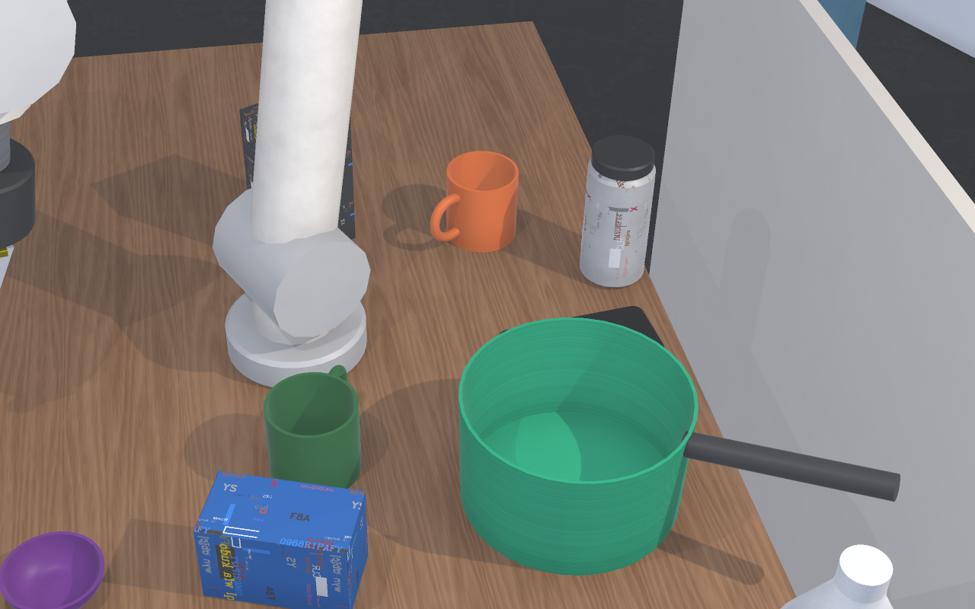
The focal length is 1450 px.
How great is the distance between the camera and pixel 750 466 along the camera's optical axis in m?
1.156

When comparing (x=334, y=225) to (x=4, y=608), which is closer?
(x=4, y=608)

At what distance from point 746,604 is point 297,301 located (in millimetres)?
472

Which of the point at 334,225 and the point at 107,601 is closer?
the point at 107,601

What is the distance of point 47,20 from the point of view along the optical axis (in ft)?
3.221

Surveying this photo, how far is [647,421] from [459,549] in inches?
8.47

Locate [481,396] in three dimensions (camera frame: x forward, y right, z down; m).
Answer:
(1.285, -0.006, 0.081)

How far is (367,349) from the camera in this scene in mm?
1422

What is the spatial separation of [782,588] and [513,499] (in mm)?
240

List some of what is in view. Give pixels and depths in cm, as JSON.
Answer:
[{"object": "jar", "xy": [617, 211], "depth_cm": 143.3}, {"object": "mug", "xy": [478, 209], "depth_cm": 150.8}]

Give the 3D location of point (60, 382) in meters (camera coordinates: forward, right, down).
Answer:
(1.375, -0.404, 0.074)

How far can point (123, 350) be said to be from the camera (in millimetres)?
1412

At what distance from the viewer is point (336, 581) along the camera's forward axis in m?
1.147

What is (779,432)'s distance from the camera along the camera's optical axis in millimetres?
1793

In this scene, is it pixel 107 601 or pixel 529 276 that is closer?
pixel 107 601

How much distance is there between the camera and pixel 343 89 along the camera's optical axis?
48.55 inches

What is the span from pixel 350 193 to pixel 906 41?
8.429 ft

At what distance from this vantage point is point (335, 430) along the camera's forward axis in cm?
122.8
